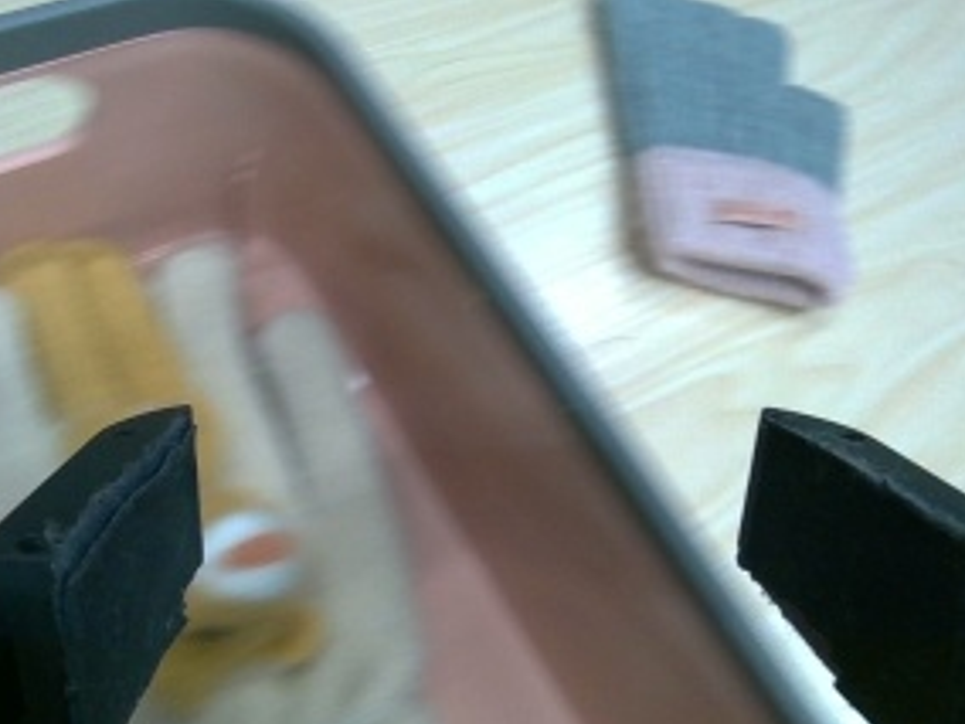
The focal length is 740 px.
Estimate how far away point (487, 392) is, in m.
0.18
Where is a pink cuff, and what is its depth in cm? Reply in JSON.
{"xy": [745, 219], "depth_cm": 26.6}
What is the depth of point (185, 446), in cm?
8.9
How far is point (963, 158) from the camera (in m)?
0.33
